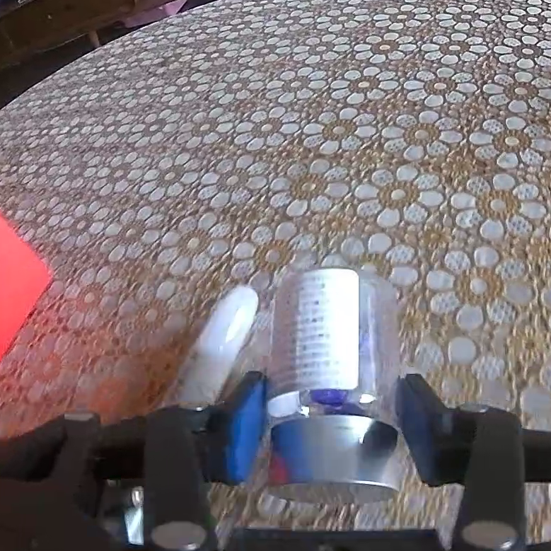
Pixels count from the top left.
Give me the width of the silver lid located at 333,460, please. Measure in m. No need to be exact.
0.03
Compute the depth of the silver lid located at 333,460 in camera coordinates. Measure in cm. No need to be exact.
12
